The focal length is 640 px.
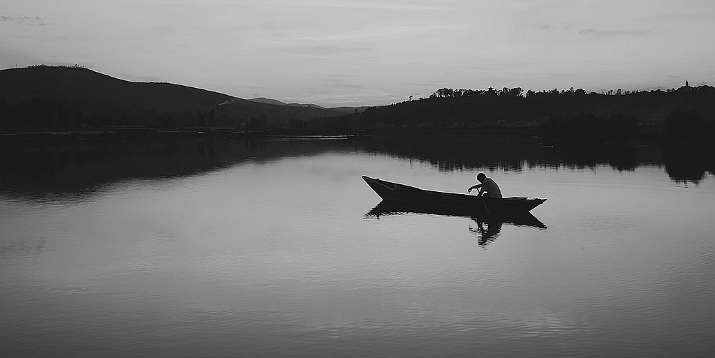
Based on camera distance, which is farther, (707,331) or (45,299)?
(45,299)

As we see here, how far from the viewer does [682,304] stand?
11680 mm

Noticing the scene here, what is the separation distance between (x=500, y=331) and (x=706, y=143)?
202ft

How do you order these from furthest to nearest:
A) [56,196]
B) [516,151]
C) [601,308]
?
1. [516,151]
2. [56,196]
3. [601,308]

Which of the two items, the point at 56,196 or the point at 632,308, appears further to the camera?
the point at 56,196

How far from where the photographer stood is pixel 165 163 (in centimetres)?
5169

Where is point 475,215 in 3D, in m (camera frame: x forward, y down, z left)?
(22.48, 1.31, -4.15)

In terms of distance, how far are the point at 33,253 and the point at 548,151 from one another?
199ft

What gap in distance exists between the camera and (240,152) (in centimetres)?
7300

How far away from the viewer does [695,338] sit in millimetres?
9875

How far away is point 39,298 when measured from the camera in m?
12.3

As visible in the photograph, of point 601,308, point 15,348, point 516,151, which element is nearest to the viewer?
point 15,348

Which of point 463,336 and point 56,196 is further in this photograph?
point 56,196

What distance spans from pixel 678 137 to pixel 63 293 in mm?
66113

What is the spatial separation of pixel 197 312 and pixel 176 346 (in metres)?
1.65

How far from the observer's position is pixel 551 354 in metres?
9.30

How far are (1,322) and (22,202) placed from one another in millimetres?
17645

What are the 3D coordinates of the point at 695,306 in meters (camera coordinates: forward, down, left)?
(11.58, 2.31, -6.15)

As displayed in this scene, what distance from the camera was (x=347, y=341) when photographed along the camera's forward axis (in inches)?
389

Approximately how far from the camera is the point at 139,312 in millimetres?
11359

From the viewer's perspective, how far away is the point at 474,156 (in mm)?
60719

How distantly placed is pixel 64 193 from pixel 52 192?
39.2 inches

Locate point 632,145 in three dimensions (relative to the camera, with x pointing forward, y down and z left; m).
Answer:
(74.62, -3.92, -32.26)
